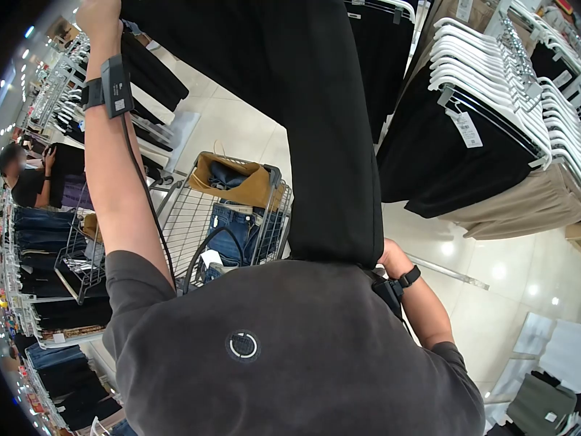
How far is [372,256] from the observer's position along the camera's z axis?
0.385 m

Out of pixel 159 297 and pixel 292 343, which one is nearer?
pixel 159 297

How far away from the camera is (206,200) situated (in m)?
1.032

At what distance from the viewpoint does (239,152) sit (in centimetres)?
179.8

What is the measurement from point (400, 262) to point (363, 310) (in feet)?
0.548

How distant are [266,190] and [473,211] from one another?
3.489 ft

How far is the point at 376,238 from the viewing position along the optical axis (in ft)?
1.202

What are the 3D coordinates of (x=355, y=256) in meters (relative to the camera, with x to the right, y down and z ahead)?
(0.116, 0.070, 0.385)

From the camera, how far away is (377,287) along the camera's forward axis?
373 millimetres

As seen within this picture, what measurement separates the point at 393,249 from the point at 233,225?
0.703 metres

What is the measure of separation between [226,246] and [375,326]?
808 millimetres

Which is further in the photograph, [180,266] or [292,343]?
[180,266]

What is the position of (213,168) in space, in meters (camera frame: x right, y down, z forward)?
(-0.307, -0.198, 0.837)

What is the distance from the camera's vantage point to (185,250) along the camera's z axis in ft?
3.142

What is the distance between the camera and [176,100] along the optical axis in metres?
1.450

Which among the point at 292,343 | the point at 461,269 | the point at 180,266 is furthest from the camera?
the point at 461,269

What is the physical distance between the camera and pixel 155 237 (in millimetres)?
240

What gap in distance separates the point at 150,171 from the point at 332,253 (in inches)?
68.31

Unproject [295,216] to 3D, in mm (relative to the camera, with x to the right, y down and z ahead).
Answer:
(10, -3, 435)

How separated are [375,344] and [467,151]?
0.525 metres

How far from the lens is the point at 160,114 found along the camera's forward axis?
1348 mm

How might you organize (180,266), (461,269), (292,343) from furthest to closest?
(461,269)
(180,266)
(292,343)
